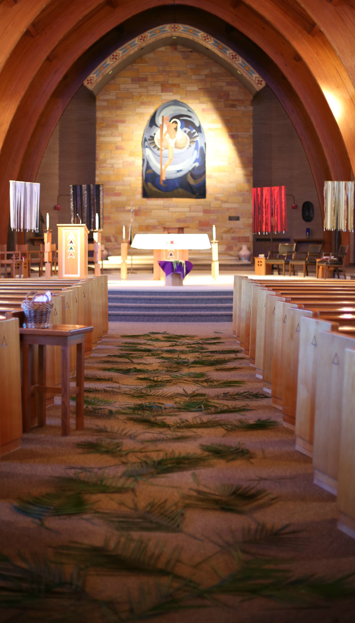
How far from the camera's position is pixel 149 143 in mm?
14812

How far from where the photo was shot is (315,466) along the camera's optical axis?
2.42 meters

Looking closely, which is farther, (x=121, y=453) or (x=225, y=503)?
(x=121, y=453)

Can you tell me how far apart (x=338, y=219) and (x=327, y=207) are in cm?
36

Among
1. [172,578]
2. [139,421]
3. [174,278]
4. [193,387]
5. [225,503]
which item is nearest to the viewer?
[172,578]

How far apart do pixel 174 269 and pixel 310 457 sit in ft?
22.2

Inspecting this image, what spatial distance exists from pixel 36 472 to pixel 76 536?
630 mm

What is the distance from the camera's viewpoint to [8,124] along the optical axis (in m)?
10.8

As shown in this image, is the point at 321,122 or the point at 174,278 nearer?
the point at 174,278

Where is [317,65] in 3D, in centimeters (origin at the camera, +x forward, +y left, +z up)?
(1066, -254, 446)

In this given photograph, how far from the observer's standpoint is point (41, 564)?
1.79 metres

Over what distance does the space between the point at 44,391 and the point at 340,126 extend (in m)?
9.03

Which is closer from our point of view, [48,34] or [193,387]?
[193,387]

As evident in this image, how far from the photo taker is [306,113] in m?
13.4

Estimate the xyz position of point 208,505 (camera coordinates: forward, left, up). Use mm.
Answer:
(2199, -117, -726)

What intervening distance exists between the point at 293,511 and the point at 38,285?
11.6 feet

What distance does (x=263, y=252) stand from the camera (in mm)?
15148

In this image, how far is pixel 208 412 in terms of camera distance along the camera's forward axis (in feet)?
11.3

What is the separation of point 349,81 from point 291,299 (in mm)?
7720

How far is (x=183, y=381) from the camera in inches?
168

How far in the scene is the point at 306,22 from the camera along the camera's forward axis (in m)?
10.8

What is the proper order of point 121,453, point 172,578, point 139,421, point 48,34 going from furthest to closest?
point 48,34 > point 139,421 > point 121,453 > point 172,578

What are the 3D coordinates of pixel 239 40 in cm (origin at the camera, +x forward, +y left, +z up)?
(1417, -150, 652)
